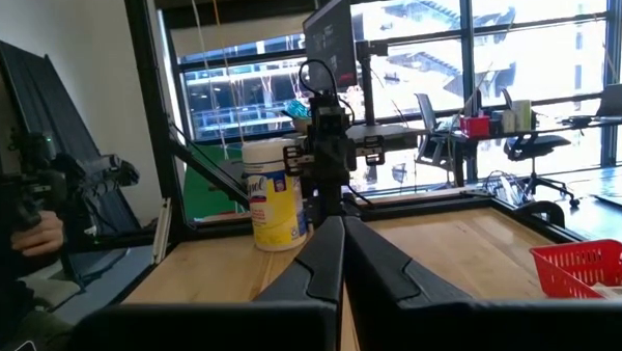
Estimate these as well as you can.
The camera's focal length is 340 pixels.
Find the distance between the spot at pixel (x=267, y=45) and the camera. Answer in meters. 3.341
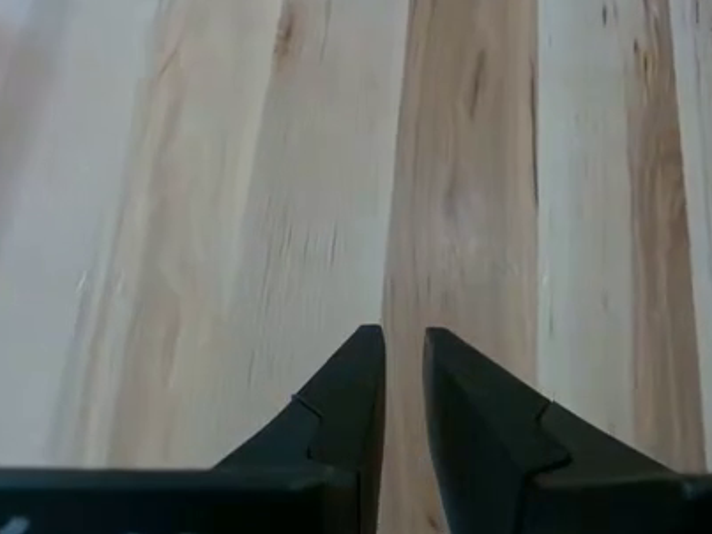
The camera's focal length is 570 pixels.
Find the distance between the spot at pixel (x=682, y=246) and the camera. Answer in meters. 0.161
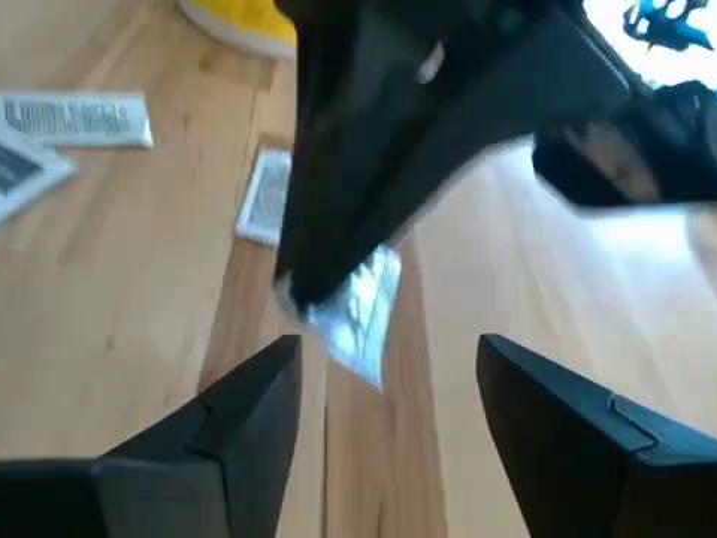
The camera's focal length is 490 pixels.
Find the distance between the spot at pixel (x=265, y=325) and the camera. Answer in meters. 0.182
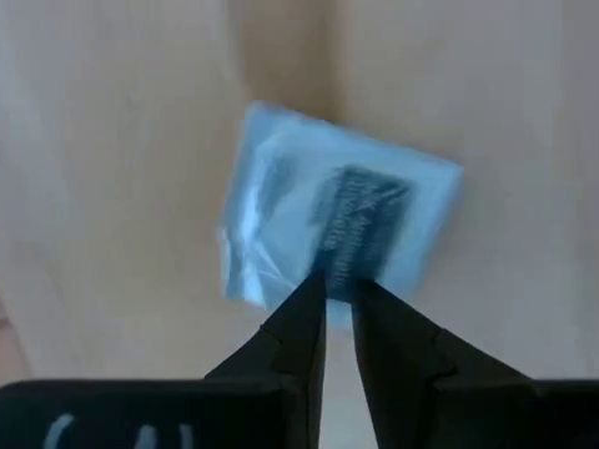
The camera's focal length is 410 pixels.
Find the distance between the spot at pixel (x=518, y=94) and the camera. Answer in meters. 0.089
